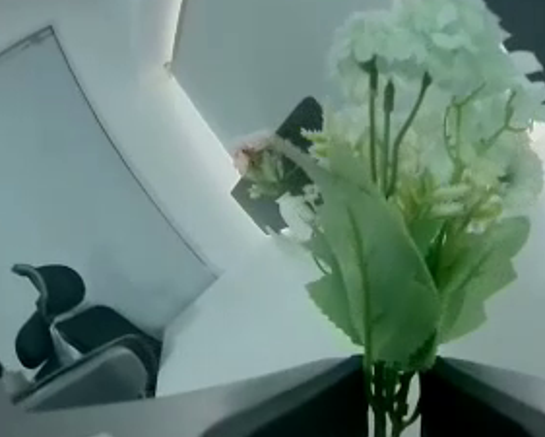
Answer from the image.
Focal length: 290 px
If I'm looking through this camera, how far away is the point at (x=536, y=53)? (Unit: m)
0.19 m.
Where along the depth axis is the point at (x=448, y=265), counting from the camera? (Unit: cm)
9 cm.
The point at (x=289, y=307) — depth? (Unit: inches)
17 in.
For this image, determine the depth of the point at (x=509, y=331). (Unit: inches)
5 in.
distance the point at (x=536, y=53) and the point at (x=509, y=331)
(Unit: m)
0.28 m.
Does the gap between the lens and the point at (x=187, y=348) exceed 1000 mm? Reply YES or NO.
NO.
